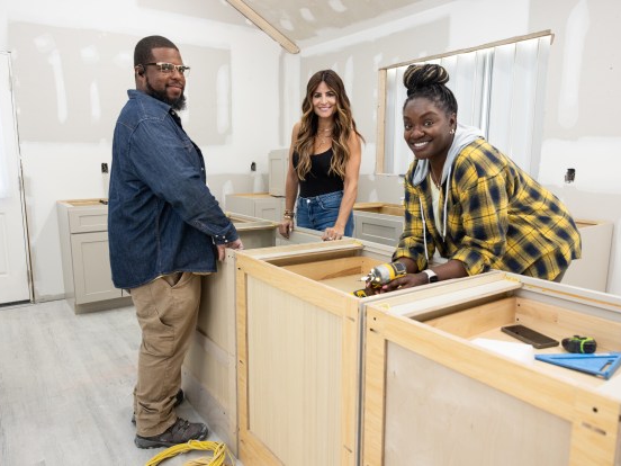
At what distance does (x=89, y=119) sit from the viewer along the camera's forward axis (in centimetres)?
385

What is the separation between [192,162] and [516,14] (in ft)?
7.75

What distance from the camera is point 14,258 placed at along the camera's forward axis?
3.70 metres

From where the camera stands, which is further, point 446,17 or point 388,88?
point 388,88

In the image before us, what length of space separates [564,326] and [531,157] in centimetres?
215

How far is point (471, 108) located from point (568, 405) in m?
2.96

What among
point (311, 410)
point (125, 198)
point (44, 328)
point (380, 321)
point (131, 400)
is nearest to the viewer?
point (380, 321)

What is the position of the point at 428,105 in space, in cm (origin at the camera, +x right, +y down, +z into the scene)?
(32, -35, 129)

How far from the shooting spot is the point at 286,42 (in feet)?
15.4

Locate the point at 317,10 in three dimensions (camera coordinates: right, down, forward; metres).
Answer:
(0.06, -1.91, 4.06)

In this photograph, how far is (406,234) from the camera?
157 cm

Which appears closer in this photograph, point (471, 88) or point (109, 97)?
point (471, 88)

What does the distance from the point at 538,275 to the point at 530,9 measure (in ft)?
7.04

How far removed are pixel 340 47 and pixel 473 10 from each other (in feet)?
4.61

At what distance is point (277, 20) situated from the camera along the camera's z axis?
449 centimetres

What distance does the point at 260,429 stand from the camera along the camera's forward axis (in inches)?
63.2

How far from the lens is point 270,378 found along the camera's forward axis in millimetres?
1501

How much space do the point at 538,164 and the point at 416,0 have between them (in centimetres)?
148

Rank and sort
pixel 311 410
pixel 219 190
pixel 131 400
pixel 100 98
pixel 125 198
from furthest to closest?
pixel 219 190
pixel 100 98
pixel 131 400
pixel 125 198
pixel 311 410

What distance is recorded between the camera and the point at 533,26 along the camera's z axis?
2.85 meters

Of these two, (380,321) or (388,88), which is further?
(388,88)

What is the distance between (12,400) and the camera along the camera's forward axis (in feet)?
7.42

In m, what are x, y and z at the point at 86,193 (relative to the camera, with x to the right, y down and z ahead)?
(-1.84, -0.33, 3.90)
